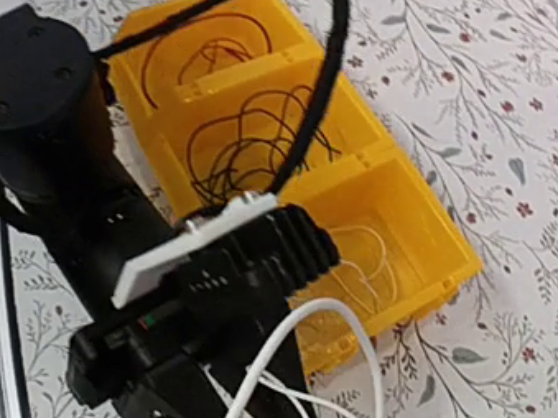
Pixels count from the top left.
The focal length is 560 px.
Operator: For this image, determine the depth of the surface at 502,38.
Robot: 0.629 meters
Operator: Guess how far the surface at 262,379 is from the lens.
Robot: 0.228 meters
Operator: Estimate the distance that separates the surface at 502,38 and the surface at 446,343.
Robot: 0.387 meters
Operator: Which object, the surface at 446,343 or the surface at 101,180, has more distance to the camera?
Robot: The surface at 446,343
